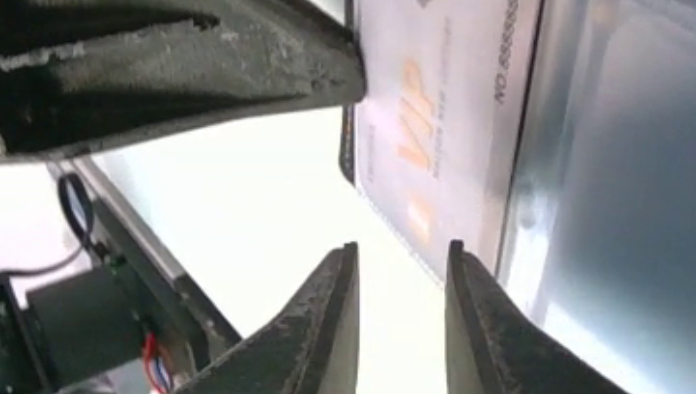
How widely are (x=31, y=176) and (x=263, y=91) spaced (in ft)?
2.14

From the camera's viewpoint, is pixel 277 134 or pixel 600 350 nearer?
pixel 600 350

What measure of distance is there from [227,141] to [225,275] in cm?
8.1

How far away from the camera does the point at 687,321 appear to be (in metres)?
0.13

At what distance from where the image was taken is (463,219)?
0.17 meters

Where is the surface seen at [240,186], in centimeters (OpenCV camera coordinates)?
(-4.0, -0.4, 31.9)

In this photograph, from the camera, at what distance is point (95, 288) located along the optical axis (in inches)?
19.76

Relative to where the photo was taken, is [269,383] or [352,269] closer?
[269,383]

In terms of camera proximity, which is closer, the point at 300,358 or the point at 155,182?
the point at 300,358

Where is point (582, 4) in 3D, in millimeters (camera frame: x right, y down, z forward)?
(37, -30, 126)

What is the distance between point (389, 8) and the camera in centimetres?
17.1

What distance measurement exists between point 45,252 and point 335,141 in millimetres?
641

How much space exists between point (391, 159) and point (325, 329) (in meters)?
0.09

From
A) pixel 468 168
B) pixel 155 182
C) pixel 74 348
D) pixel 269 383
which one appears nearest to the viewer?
pixel 269 383

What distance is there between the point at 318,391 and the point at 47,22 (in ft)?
0.42

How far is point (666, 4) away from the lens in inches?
4.48

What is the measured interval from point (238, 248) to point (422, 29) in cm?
20.1

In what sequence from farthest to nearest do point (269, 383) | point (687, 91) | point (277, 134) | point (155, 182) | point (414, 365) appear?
1. point (155, 182)
2. point (277, 134)
3. point (414, 365)
4. point (687, 91)
5. point (269, 383)

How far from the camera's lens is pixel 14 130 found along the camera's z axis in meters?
0.19

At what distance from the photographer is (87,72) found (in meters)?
0.19

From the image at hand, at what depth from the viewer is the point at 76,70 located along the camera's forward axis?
0.19m

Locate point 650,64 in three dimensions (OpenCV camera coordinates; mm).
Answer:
(44, -19, 119)

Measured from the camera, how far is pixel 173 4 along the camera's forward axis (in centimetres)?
17.8
